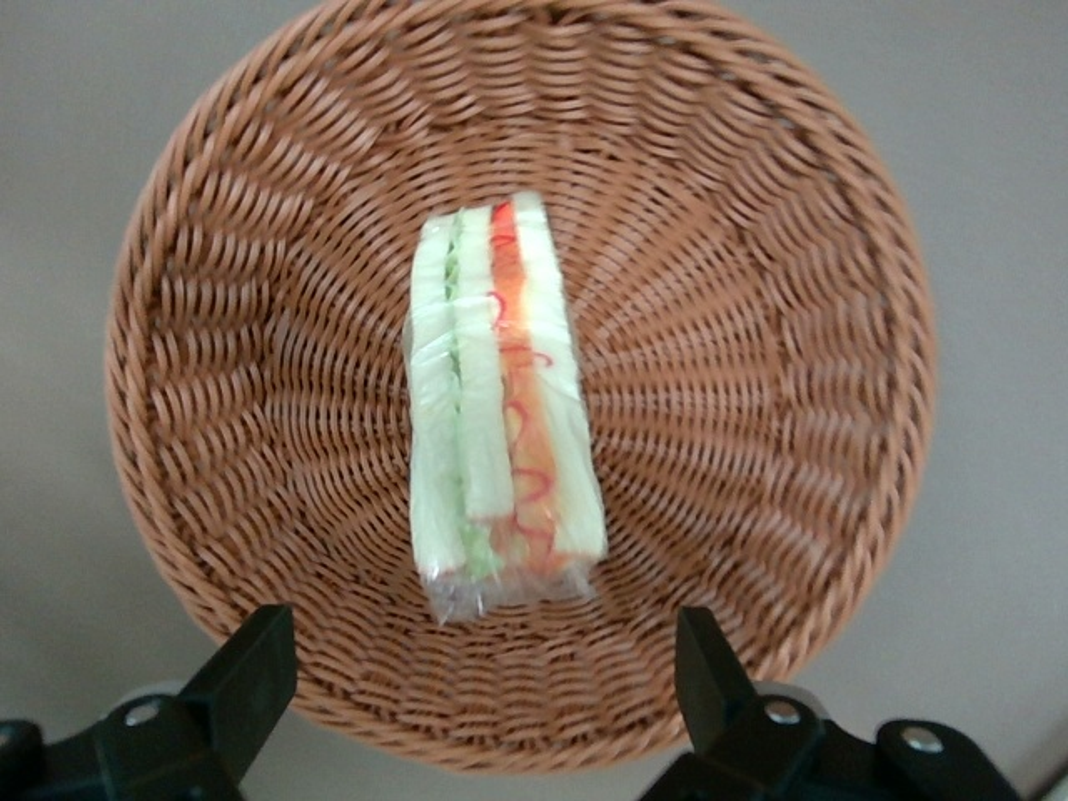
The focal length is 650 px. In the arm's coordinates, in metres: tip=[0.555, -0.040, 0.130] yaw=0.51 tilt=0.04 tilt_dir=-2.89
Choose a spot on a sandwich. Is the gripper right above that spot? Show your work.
Sandwich: at (501, 409)
Spot straight below the gripper: (490, 616)
Offset right in the image ≈ 0.002 m
Offset up in the image ≈ 0.051 m
Image right, in the arm's axes = (cos(yaw), sin(yaw)) = (cos(0.51), sin(0.51)) = (0.873, 0.488)
Image up, in the arm's axes = (-sin(yaw), cos(yaw)) = (-0.488, 0.873)
Move = offset right × image right + offset up × image up = 0.002 × (0.873, 0.488) + 0.051 × (-0.488, 0.873) = (-0.023, 0.045) m
New position = tip + move = (0.555, -0.040) + (-0.023, 0.045) = (0.532, 0.005) m
Distance to move = √((-0.023)² + 0.045²) = 0.051 m
Lined up (within 0.02 m)? 0.051 ≥ 0.02, so no
